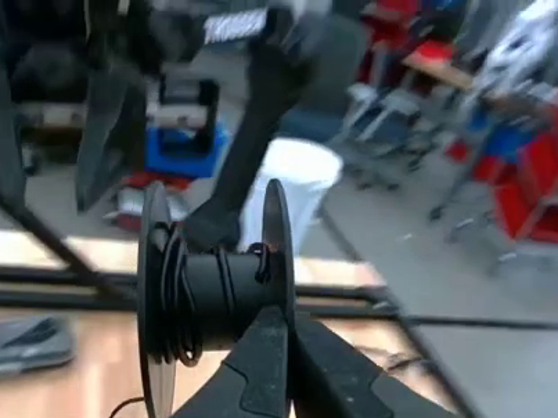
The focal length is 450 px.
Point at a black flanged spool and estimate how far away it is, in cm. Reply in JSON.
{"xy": [205, 289], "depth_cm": 12.5}
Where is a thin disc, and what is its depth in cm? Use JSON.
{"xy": [158, 371], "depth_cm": 11.8}
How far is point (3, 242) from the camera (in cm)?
71.1
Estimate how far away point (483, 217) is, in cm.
334.2
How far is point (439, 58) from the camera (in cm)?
384.1
